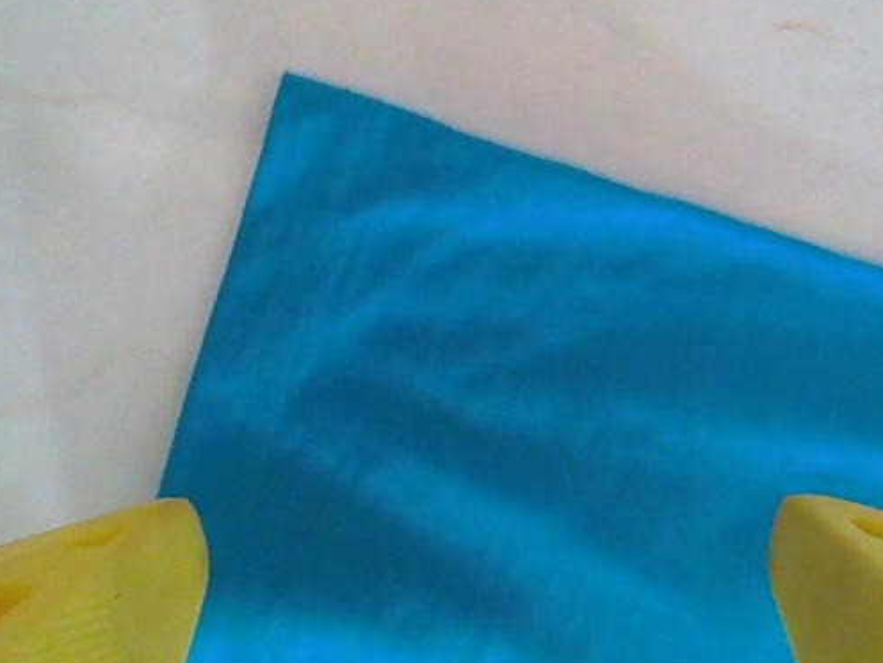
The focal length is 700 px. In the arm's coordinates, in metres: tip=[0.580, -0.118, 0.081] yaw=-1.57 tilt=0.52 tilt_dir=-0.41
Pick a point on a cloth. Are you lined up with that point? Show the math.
Cloth: at (511, 400)
Where the gripper would land: (425, 442)
Error right in the picture: about 0.019 m
Error up in the picture: about 0.008 m
Picture right, in the arm's axes = (cos(yaw), sin(yaw)) = (cos(-1.57), sin(-1.57)) = (0.001, -1.000)
Picture up, in the arm's axes = (-sin(yaw), cos(yaw)) = (1.000, 0.001)
Move = error right * picture right + error up * picture up = 0.019 * (0.001, -1.000) + 0.008 * (1.000, 0.001) = (0.008, -0.019) m
Target = tip + move = (0.580, -0.118) + (0.008, -0.019) = (0.588, -0.137) m
Distance to move = sqrt(0.008^2 + (-0.019)^2) = 0.021 m
Lined up (within 0.02 m)? 0.021 >= 0.02, so no
